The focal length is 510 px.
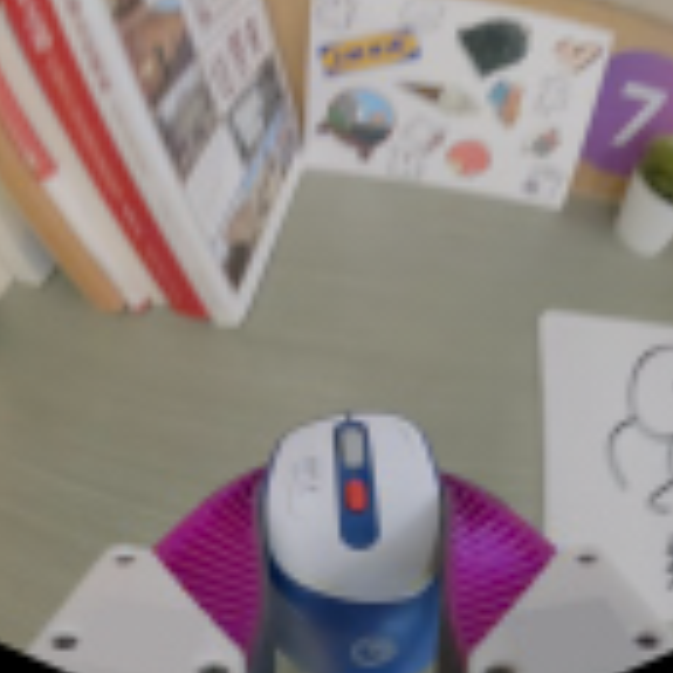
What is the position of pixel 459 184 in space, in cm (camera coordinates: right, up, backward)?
(9.6, 11.7, -37.8)

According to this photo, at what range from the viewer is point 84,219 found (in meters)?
0.248

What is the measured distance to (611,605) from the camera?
78 mm

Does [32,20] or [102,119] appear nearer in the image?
[32,20]

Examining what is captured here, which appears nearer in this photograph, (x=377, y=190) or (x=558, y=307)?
(x=558, y=307)

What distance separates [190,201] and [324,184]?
0.535 feet

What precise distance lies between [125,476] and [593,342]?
0.299m

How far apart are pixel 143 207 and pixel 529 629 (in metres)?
0.233

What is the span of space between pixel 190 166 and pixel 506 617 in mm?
229

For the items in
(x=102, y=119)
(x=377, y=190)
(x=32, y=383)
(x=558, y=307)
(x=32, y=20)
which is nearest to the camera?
(x=32, y=20)

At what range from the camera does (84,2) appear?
0.143 meters

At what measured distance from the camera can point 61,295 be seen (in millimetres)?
319

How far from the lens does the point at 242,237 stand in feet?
0.974

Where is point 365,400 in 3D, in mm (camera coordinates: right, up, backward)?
(16, -37, -288)

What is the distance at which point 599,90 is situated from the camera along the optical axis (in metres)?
0.306

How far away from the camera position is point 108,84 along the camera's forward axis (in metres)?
0.173

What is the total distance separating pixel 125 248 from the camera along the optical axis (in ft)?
0.878

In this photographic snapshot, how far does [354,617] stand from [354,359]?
19.7cm

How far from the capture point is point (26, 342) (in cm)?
29.9

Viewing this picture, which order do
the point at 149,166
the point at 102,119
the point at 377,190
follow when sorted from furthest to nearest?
the point at 377,190
the point at 149,166
the point at 102,119

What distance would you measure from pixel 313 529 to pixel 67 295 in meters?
0.278

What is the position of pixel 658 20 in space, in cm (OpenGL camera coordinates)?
(22.2, 20.9, -24.6)

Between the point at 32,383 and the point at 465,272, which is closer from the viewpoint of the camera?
the point at 32,383
